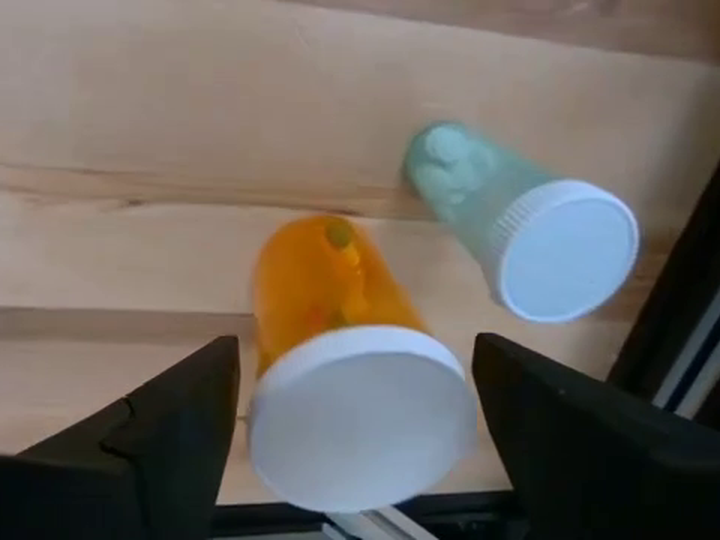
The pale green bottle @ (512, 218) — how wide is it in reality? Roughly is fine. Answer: 24 millimeters.
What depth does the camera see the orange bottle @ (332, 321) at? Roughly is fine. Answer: 92 millimeters.
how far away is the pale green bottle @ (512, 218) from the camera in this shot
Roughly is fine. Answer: 82 millimeters.
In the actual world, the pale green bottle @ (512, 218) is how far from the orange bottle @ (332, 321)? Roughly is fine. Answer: 37 millimeters.
